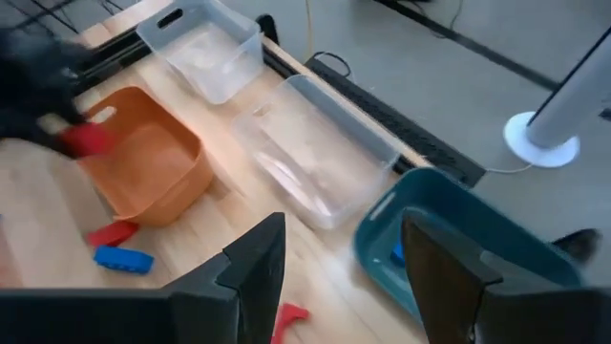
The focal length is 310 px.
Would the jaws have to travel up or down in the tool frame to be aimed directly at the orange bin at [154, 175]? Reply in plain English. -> You'd move down.
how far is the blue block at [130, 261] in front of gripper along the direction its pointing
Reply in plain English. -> About 22.9 cm along the axis.
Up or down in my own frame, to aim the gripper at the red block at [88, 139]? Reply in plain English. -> Go down.
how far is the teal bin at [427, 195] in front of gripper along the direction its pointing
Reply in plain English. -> About 26.3 cm along the axis.
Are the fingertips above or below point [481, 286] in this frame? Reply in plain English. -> In the frame, the fingertips are above point [481, 286].
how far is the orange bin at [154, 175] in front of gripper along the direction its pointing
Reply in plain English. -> About 35.1 cm along the axis.
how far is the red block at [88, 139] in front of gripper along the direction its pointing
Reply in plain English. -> About 27.7 cm along the axis.
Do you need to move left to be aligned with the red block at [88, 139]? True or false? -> True
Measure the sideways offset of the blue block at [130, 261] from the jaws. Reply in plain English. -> Just about 23.8 cm left.
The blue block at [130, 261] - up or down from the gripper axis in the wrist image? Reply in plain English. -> Down, in its own frame.
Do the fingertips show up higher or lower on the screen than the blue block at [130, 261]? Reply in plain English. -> In the image, the fingertips appear higher than the blue block at [130, 261].
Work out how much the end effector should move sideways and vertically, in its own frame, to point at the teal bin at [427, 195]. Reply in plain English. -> Move the gripper 13.9 cm right and 10.9 cm down.
